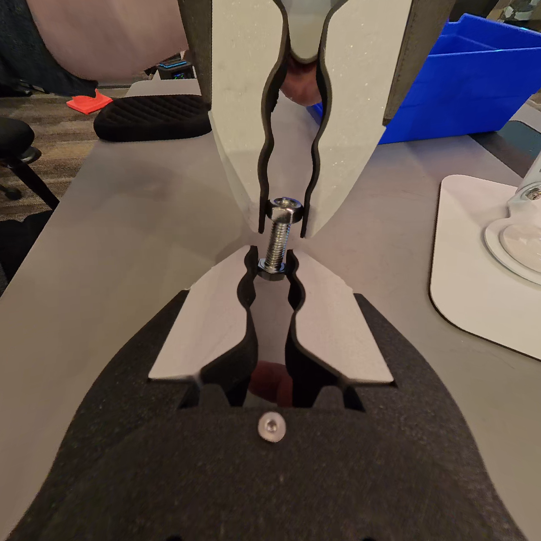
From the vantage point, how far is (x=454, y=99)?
30.1cm

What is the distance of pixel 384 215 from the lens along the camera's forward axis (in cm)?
25.5

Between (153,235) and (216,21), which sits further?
(153,235)

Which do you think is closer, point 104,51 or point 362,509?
point 362,509

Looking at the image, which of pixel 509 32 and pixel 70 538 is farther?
pixel 509 32

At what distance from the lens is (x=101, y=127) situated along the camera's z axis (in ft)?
1.107

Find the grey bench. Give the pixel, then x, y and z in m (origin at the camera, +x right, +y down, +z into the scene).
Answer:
(146, 234), at (-0.129, -0.038, 0.237)

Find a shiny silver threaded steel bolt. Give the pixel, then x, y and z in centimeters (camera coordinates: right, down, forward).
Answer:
(278, 243), at (0.4, -1.4, 11.8)

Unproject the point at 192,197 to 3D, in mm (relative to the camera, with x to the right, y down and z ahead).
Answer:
(-93, -87, 271)

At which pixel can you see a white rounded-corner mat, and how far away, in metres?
(480, 307), 0.187 metres

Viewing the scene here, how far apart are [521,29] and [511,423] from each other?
51.6cm

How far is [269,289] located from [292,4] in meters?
0.166

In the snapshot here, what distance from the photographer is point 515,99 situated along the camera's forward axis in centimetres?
31.8

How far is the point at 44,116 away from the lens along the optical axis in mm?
2026

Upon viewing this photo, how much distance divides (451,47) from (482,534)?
2.160ft

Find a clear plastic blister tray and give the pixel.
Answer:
(515, 246)

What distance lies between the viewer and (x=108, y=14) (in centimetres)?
17.1

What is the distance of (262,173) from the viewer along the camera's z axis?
103 mm

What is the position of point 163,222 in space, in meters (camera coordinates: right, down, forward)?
(-0.117, -0.052, 0.247)

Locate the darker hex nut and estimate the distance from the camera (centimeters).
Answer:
(270, 275), 12.5 centimeters

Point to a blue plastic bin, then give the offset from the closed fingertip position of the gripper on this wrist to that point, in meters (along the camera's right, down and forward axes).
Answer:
[468,84], offset (0.249, -0.223, 0.144)

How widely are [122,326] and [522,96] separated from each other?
56.8 cm

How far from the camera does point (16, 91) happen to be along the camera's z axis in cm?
222.7
